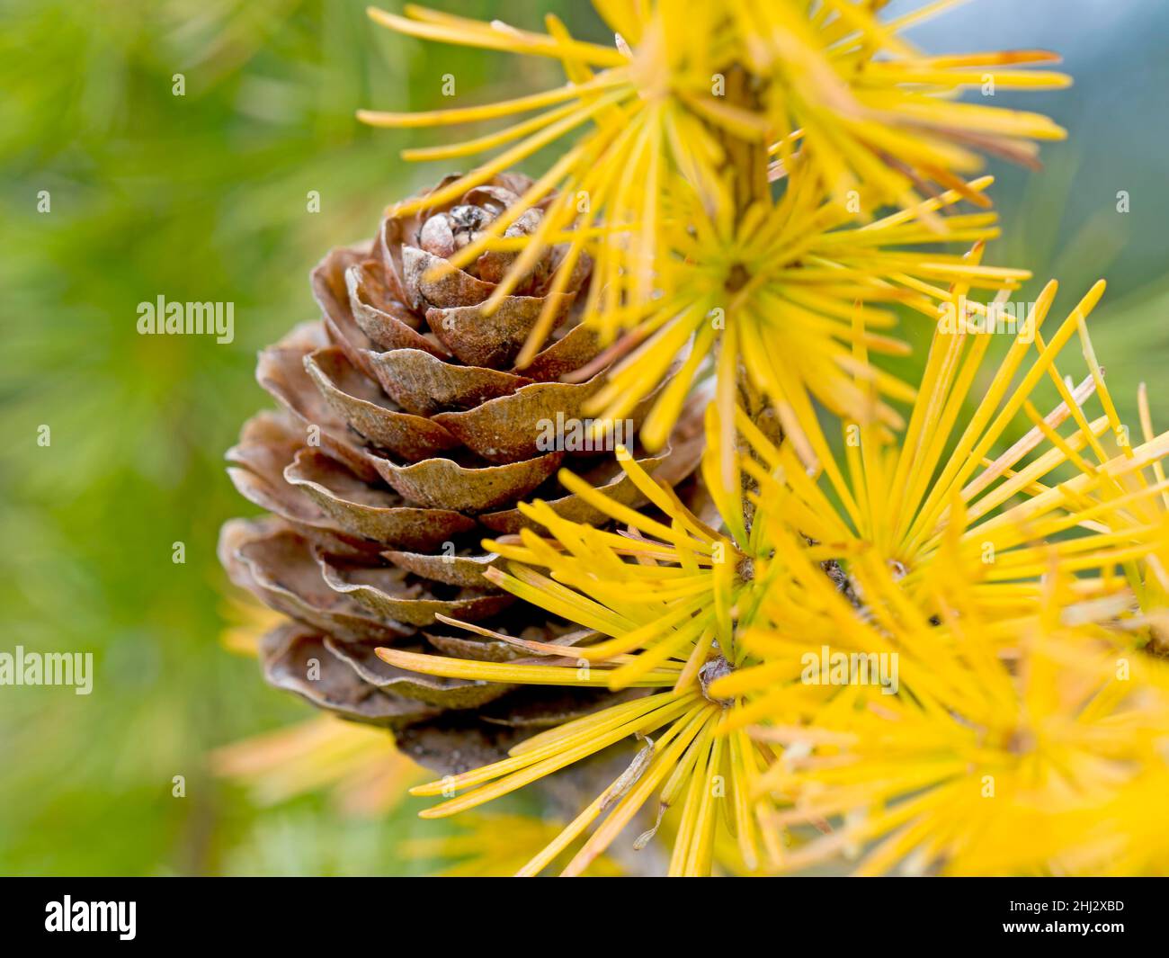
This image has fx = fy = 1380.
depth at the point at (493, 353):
0.074 m
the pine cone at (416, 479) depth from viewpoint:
0.074 m
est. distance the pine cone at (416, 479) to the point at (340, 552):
0.010 m
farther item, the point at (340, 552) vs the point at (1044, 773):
The point at (340, 552)
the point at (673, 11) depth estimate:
0.058 m
